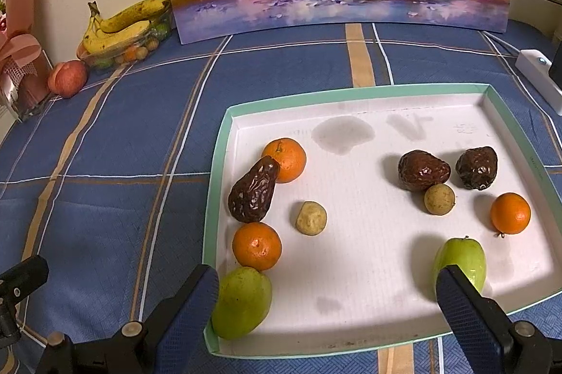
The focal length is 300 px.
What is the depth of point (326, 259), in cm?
21.5
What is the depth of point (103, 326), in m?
0.184
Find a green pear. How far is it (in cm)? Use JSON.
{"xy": [243, 302], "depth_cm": 17.1}
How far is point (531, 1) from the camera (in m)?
0.412
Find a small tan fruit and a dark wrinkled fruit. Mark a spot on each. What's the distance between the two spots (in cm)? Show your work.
Small tan fruit: at (311, 218), depth ≈ 21.3 cm
Dark wrinkled fruit: at (253, 190), depth ≈ 21.5 cm
Difference across the image ≈ 4.8 cm
Depth difference = 21.5 - 21.3 = 0.2 cm
Total distance = √(difference across the image² + depth difference²) = √(4.8² + 0.2²) = 4.8 cm
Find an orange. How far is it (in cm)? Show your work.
Position in the image: (257, 245)
Edges: (233, 237), (281, 254)
Size in the image = √((281 - 233)² + (254 - 237)²) = 51 px
Physical size ≈ 3.5 cm
Depth = focal length × physical size / size in the image = 300 × 3.5 / 51 = 20.6 cm
